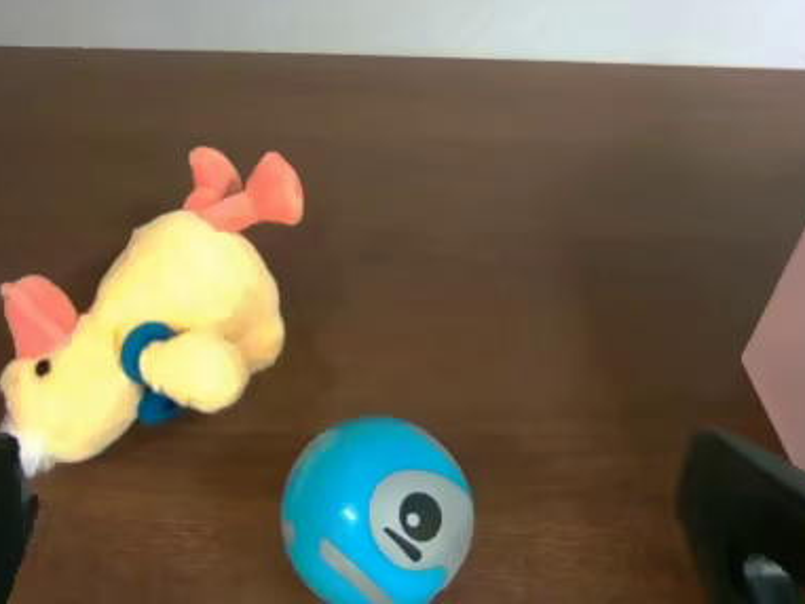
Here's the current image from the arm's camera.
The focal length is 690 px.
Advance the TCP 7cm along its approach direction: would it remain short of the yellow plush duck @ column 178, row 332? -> Yes
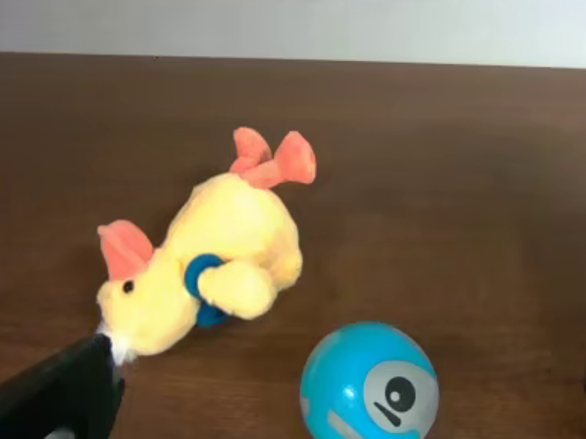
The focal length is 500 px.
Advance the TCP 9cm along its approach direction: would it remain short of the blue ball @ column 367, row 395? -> No
